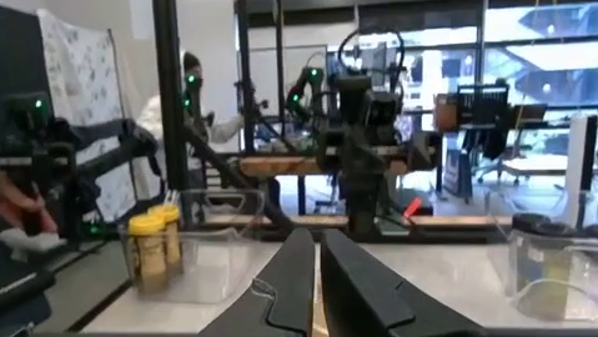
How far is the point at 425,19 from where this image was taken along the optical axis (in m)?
4.34

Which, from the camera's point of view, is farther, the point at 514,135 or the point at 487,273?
the point at 514,135

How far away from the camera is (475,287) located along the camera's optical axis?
585mm

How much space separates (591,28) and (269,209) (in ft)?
15.12

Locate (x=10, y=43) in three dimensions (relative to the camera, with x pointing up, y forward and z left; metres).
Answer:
(0.842, 2.657, 1.936)

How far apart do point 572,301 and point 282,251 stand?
545mm

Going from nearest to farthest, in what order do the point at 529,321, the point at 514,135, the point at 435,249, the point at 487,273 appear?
the point at 529,321, the point at 487,273, the point at 435,249, the point at 514,135

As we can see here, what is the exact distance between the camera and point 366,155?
1.897ft

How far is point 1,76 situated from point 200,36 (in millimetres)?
1537

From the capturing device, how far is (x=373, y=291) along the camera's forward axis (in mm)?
70

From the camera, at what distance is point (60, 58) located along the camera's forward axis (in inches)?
120.04

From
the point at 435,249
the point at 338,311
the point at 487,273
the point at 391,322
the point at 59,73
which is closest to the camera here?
the point at 391,322

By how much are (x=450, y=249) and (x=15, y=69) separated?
3018 mm

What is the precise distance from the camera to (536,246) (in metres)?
0.51

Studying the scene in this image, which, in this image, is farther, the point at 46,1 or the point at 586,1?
the point at 586,1

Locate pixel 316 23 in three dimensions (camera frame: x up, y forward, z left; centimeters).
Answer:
(157.9, 447.7, -18.6)

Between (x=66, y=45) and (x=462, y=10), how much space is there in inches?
147.78

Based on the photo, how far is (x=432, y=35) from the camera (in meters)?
4.34

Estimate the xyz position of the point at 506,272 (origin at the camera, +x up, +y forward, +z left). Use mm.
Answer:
(-149, 581, -295)

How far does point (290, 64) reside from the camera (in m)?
4.51

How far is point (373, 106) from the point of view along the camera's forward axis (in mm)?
605

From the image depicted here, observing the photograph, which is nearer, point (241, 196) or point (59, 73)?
point (241, 196)

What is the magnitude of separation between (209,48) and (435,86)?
2.33 metres
